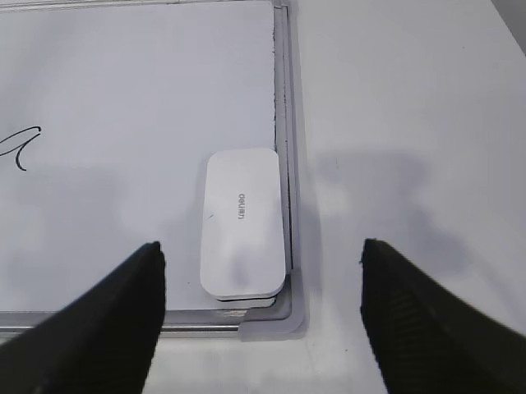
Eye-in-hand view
Input: Tell me if the eraser is wider than 5.7 inches.
Output: nope
